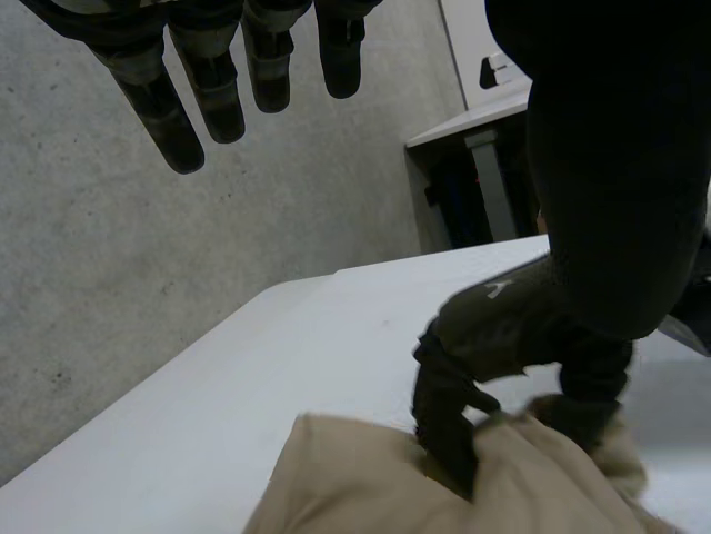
Question: Distance from the spot at pixel column 189, row 256 to the spot at pixel column 398, row 312?
A: 18.7 cm
B: 42.3 cm
C: 28.1 cm
D: 63.7 cm
Answer: B

Question: Which one is more distant from the lens: the spot at pixel column 308, row 71 or the spot at pixel column 189, row 256?
A: the spot at pixel column 189, row 256
B: the spot at pixel column 308, row 71
Answer: B

Question: Determine the distance from the spot at pixel column 308, row 71 to the spot at pixel column 330, row 132.
A: 4.1 cm
B: 17.3 cm
C: 6.6 cm
D: 10.7 cm
Answer: B

Question: What's the straight distance from the spot at pixel column 272, row 294 over to the spot at pixel column 451, row 37?
A: 201.4 cm
B: 142.6 cm
Answer: A

Question: i need the depth for the spot at pixel column 330, row 132
A: 176.1 cm
B: 125.4 cm
Answer: B

Question: what depth is the spot at pixel column 451, row 37 at
A: 228.5 cm
B: 23.0 cm
C: 49.5 cm
D: 106.3 cm
Answer: A

Question: How much depth separates the spot at pixel column 398, row 312 from the spot at pixel column 272, row 294?
A: 30.3 cm
B: 16.9 cm
Answer: A

